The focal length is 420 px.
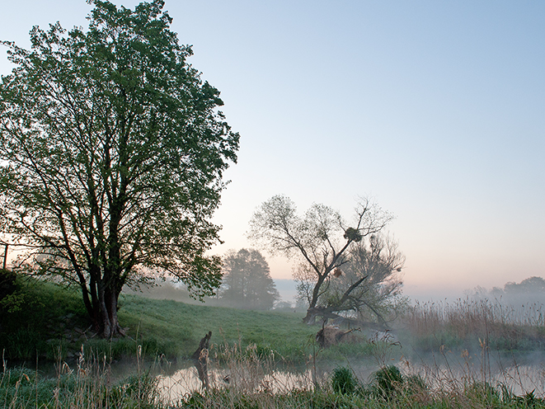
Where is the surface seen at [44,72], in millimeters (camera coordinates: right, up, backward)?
(-7587, 4399, -14691)

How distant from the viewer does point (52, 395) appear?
22.2ft

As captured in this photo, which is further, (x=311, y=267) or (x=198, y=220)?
(x=311, y=267)

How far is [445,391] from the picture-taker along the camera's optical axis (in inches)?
219

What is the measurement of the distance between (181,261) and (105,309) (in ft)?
10.6

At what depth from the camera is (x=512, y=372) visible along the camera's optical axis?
11516mm

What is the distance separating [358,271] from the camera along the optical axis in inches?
1150

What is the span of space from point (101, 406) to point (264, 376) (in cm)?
216

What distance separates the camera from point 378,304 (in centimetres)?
2598

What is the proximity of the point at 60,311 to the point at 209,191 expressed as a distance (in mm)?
7624

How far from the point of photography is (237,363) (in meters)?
6.48

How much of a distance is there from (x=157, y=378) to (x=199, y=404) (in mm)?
1086

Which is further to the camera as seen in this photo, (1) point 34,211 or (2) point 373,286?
(2) point 373,286

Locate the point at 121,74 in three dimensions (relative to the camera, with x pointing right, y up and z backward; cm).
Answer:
(-508, 437, -1472)

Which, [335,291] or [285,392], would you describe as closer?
[285,392]

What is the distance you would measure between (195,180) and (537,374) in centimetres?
1218

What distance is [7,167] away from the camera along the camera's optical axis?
1445 centimetres

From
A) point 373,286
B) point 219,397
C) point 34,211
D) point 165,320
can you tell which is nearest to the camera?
point 219,397

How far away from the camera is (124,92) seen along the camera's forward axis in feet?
50.4

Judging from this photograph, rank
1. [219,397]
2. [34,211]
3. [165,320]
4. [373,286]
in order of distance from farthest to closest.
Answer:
[373,286]
[165,320]
[34,211]
[219,397]

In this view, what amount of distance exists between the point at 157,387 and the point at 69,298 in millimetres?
13806

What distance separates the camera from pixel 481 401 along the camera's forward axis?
17.2ft

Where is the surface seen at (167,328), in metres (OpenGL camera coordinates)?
(-4.38, -5.24, -17.75)
